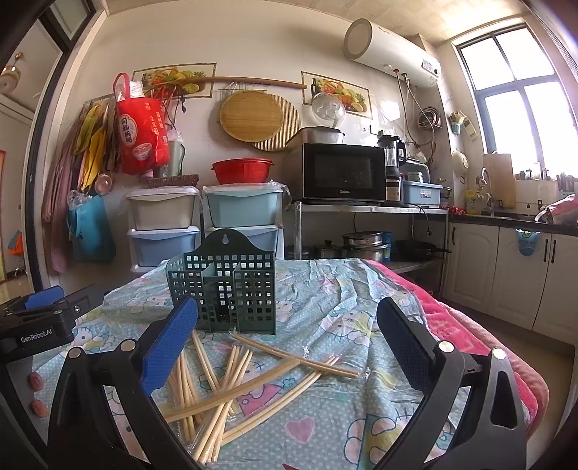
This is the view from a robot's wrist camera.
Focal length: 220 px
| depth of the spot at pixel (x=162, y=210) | 821 millimeters. |
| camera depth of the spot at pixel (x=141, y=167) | 900 millimeters. |
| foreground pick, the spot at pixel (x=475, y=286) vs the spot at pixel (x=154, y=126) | The spot at pixel (x=154, y=126). |
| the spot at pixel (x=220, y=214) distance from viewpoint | 879 millimeters. |
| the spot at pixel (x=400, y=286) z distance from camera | 475 millimeters. |
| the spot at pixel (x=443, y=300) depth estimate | 1292 millimeters. |
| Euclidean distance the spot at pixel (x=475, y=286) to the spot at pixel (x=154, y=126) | 2135 millimeters. |
